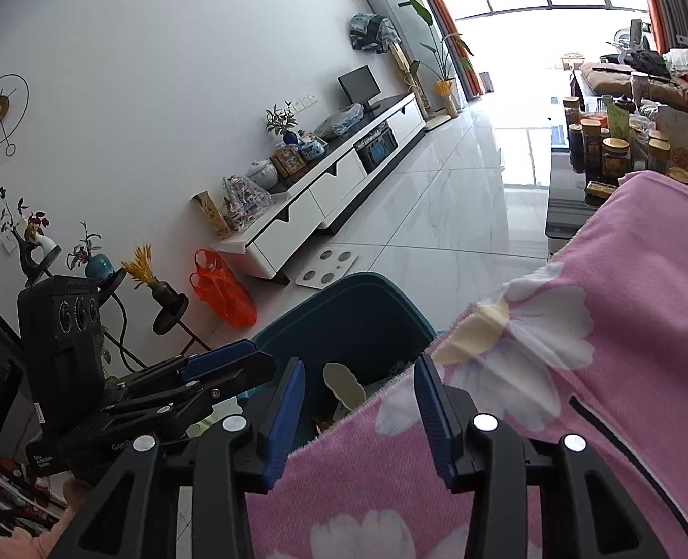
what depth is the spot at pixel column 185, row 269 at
approximately 152.2 centimeters
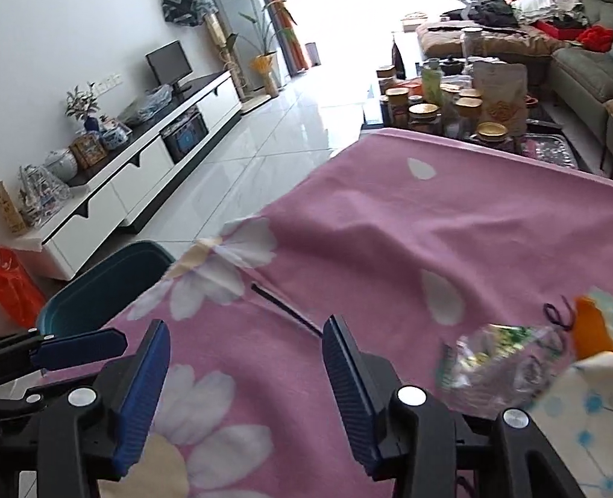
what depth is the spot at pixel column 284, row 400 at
approximately 18.9 centimeters
